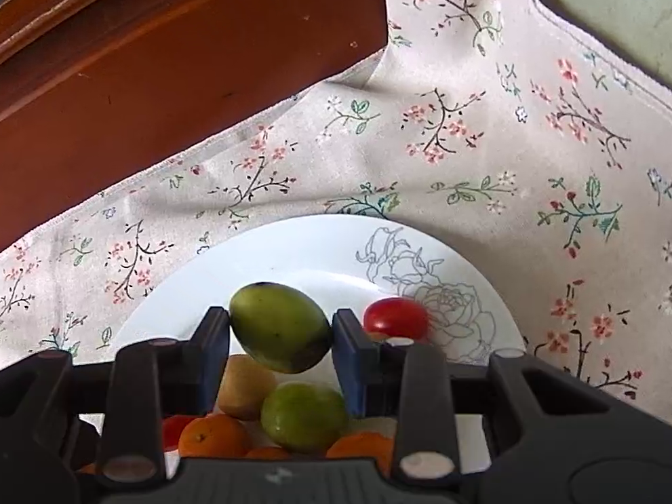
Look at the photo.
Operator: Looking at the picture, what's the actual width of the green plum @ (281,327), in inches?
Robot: Approx. 1.2 inches
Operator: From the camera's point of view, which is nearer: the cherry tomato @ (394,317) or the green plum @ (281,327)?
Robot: The green plum
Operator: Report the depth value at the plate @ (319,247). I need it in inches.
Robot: Approx. 9.7 inches
